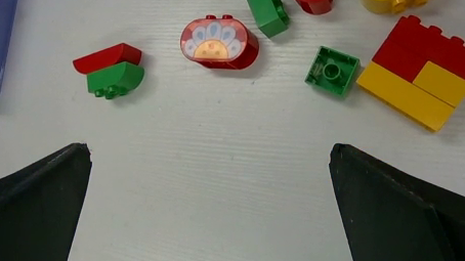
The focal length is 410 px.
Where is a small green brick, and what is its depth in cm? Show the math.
Location: (266, 7)
Edges: (255, 18), (282, 5)
Size in the image = √((282 − 255)² + (18 − 5)²) = 30 px
True size ≈ 2.5 cm
Depth = focal length × true size ÷ size in the image = 410 × 2.5 ÷ 30 = 34.2 cm
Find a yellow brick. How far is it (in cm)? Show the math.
Location: (400, 94)
Edges: (363, 71), (445, 121)
Size in the image = √((445 − 363)² + (121 − 71)²) = 96 px
True size ≈ 6.2 cm
Depth = focal length × true size ÷ size in the image = 410 × 6.2 ÷ 96 = 26.5 cm
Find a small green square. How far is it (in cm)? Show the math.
Location: (332, 72)
Edges: (325, 89), (340, 52)
Size in the image = √((340 − 325)² + (89 − 52)²) = 40 px
True size ≈ 3.1 cm
Depth = focal length × true size ÷ size in the image = 410 × 3.1 ÷ 40 = 31.8 cm
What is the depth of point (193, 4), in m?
0.39
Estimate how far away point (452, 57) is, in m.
0.27
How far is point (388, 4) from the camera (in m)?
0.30
